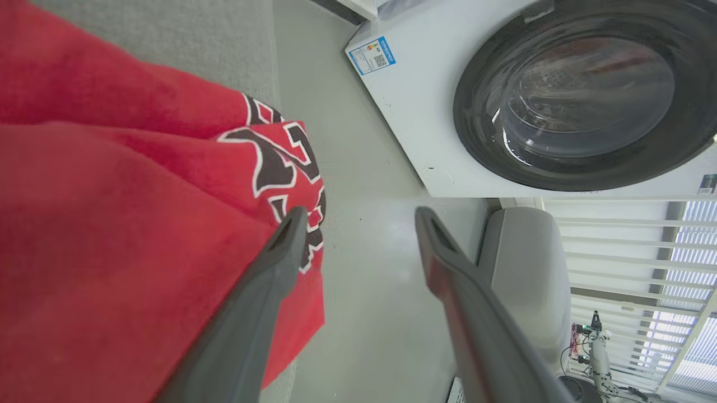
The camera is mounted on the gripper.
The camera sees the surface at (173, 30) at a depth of 13.0 centimeters.
